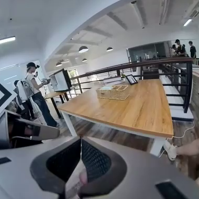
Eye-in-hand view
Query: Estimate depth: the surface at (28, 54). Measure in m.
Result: ~2.351 m
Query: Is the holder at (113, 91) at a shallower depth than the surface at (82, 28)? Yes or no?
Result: Yes
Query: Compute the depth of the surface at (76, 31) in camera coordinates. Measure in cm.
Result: ~162.3 cm
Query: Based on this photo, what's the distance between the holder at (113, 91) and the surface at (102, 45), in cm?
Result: ~658.3 cm
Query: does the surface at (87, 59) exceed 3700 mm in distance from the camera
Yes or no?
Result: Yes
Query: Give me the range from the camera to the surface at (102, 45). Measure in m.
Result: ~5.729 m
